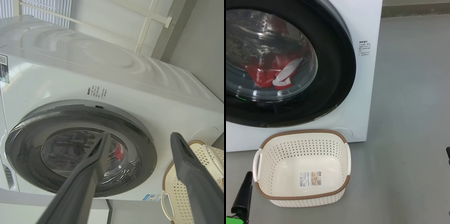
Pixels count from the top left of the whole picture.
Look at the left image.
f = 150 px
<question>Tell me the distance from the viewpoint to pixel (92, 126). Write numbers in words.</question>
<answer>Forty-four centimetres.</answer>
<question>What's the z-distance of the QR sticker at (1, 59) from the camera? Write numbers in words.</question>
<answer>Thirty-nine centimetres.</answer>
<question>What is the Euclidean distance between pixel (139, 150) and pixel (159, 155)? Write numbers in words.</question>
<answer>Thirteen centimetres.</answer>
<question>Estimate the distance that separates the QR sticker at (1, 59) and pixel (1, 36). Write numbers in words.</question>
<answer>Twelve centimetres.</answer>
